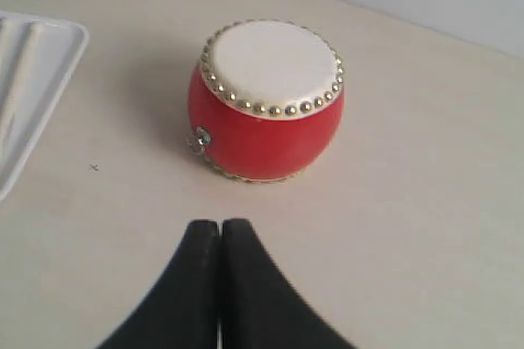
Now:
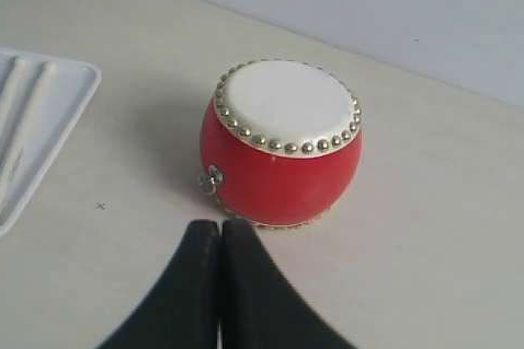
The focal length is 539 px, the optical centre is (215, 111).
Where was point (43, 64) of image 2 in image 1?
[29, 25]
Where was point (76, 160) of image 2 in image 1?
[68, 123]
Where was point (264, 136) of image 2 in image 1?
[249, 100]
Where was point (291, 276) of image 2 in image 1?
[277, 229]
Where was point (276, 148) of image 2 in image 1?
[261, 111]
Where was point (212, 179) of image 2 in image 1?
[200, 141]
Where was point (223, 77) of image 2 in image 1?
[209, 40]
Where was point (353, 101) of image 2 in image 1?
[336, 60]
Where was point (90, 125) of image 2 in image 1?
[80, 87]
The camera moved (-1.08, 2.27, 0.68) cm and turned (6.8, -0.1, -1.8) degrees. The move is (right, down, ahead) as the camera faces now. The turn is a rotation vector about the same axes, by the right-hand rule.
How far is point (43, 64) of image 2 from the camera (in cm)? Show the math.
Same point in image 1: (29, 25)
Lens distortion: small
With the camera's turn undone = (29, 25) rotated by (-6.8, 0.1, 1.8) degrees = (34, 84)
Shift in y = 84 - 64 = 20 px
Pixels from centre = 84 - 111 = -27 px
Depth = (focal length * move down - pixels from centre * move ahead) / shift = (539 * 2.27 - (-27) * 0.68) / 20 = (1223.53 - (-18.36)) / 20 = 1241.89 / 20 = 62.1 cm
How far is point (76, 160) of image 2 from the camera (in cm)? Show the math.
Same point in image 1: (68, 123)
Lens distortion: small
With the camera's turn undone = (68, 123) rotated by (-6.8, 0.1, 1.8) degrees = (66, 183)
Shift in y = 183 - 160 = 23 px
Pixels from centre = 183 - 111 = 72 px
Depth = (focal length * move down - pixels from centre * move ahead) / shift = (539 * 2.27 - 72 * 0.68) / 23 = (1223.53 - 48.96) / 23 = 1174.57 / 23 = 51.1 cm
